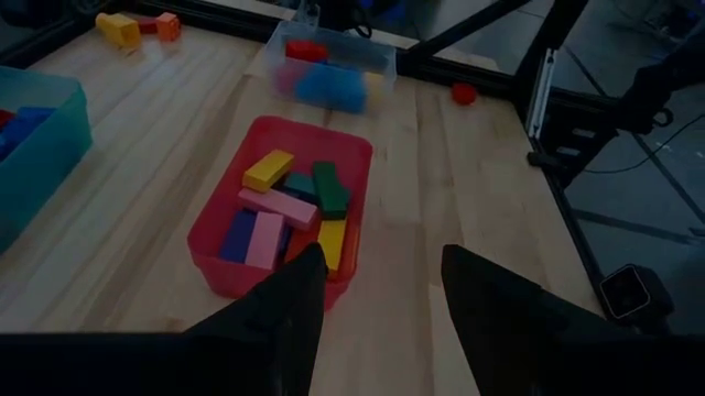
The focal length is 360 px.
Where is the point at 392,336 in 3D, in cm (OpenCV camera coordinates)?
(3.3, 11.7, 31.0)

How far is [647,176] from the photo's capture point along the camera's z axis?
230.7 cm

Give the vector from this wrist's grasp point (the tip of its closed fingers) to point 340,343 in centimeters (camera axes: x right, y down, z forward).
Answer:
(-2.2, 10.0, 18.7)

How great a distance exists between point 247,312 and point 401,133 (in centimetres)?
48.5

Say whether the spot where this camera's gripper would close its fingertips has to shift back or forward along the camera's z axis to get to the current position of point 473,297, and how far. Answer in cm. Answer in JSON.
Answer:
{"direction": "back", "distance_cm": 2.5}

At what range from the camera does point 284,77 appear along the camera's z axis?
1.632 feet

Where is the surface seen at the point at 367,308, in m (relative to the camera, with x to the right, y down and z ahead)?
(0.011, 0.097, 0.323)

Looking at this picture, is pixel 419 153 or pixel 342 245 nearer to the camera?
pixel 342 245

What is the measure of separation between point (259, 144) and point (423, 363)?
0.876 feet

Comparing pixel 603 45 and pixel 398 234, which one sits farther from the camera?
pixel 603 45

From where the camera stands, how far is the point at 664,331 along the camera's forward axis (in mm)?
326

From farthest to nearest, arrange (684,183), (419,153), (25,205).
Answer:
(684,183)
(419,153)
(25,205)

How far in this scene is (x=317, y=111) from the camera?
52.2cm

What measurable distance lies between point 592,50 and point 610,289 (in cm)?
421.8

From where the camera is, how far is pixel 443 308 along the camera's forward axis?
1.115ft

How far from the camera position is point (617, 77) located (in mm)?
3244

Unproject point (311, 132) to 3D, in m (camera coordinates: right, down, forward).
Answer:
(-0.047, -0.075, 0.387)

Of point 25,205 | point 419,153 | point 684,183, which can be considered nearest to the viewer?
point 25,205

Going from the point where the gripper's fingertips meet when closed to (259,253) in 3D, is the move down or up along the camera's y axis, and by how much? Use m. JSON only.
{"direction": "down", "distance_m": 0.026}

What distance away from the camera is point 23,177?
29.4 cm

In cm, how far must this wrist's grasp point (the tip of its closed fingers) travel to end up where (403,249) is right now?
27.4

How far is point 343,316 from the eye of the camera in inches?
12.35

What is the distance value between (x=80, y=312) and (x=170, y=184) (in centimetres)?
14.7

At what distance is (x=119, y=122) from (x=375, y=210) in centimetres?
32.2

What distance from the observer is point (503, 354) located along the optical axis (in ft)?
0.24

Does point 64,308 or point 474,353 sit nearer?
point 474,353

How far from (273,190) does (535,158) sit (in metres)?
0.41
